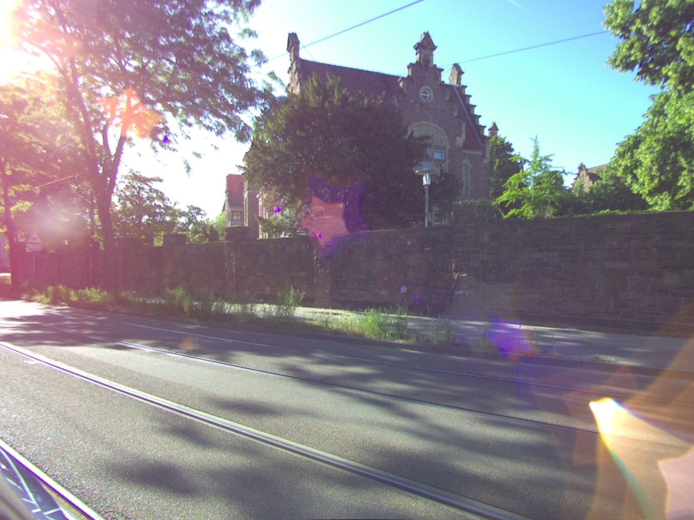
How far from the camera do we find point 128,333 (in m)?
10.4

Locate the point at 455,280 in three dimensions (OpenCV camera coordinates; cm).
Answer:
(267, 48, 1050)

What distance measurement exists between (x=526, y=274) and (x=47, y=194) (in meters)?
40.3

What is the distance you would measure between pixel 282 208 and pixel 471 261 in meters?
15.0

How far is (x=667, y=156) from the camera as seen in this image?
555 inches

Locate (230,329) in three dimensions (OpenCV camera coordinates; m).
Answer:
(-2.78, 1.64, 10.54)

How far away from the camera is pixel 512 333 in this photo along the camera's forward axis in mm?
8354

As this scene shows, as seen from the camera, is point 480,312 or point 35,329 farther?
point 35,329

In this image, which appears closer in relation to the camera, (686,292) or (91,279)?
(686,292)

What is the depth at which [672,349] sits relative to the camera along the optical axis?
6750 mm

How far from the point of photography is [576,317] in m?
8.80

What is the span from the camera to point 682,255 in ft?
25.2

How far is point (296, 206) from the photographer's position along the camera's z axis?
67.5ft

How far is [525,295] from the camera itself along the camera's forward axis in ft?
31.2

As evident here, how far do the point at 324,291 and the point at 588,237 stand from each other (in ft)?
24.5

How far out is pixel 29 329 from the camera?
1131 cm

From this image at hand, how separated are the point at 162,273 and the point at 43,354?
12.7m

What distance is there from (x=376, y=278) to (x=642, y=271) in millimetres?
6354

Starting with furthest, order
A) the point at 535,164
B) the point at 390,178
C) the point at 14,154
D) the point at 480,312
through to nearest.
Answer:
the point at 535,164
the point at 14,154
the point at 390,178
the point at 480,312

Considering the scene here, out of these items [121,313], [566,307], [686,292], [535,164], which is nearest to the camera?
[686,292]

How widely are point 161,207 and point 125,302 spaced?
3564 centimetres

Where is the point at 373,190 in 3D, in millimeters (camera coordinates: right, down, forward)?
(1304, -3324, 21302)
